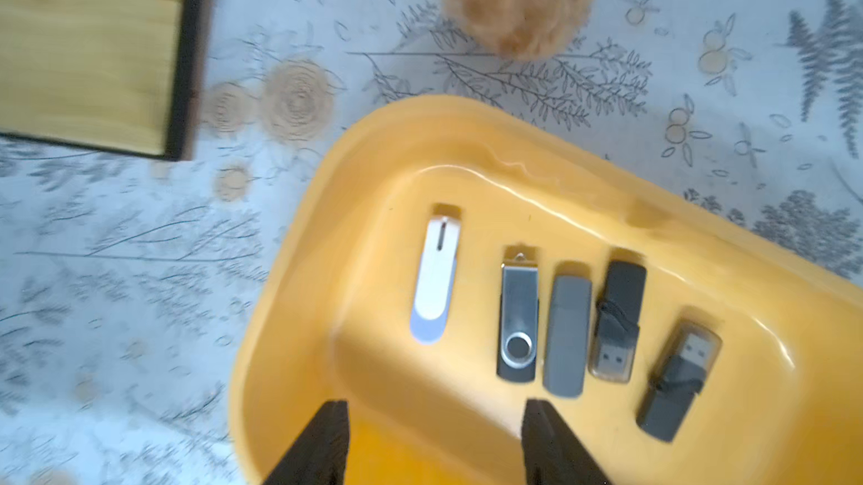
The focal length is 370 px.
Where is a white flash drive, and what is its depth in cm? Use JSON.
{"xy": [442, 232], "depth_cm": 17.8}
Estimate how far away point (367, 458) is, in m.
0.179
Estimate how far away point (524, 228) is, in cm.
18.2
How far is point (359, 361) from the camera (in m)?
0.192
